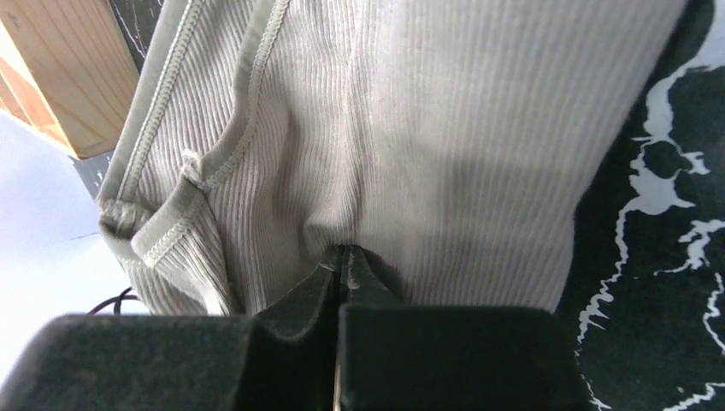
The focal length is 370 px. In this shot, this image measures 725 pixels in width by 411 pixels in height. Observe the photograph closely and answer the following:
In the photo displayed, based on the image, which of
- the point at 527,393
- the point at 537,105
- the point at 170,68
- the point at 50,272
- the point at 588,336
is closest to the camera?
the point at 527,393

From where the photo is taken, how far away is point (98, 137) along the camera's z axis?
209 mm

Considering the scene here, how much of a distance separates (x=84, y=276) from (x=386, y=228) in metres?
0.709

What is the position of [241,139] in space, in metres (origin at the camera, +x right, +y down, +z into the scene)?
(-0.042, -0.024, 0.129)

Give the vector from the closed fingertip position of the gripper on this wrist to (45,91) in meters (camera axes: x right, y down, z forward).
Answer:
(-0.154, -0.078, 0.038)

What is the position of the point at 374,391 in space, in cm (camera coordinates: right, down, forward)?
(0.1, 1.5, 3.0)

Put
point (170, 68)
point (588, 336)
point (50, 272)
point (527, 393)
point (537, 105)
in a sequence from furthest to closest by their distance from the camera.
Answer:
point (50, 272)
point (170, 68)
point (588, 336)
point (537, 105)
point (527, 393)

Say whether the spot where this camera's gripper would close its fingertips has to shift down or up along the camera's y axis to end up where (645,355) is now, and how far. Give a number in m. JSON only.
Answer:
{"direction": "down", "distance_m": 0.018}

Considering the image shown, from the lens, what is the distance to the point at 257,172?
0.131 m

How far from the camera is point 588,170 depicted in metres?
0.078

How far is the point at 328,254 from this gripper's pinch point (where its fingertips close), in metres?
0.017

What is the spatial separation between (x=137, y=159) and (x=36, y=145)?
22.47 inches

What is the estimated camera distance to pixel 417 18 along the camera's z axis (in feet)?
0.281

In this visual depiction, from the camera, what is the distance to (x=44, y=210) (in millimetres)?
560

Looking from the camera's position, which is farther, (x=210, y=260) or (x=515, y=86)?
(x=210, y=260)

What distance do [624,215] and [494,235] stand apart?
3.0 centimetres

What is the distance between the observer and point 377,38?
97mm

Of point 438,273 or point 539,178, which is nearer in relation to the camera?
point 539,178

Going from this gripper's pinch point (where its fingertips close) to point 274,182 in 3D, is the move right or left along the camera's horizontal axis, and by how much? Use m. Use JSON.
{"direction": "left", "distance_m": 0.024}

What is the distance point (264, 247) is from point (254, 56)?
6.6 centimetres

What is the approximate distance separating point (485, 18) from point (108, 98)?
0.712 feet

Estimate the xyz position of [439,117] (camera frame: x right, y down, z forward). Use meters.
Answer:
(0.019, -0.023, 0.093)

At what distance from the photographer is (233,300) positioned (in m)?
0.137

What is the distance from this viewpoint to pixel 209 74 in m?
0.123

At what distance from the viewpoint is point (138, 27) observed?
19.2cm
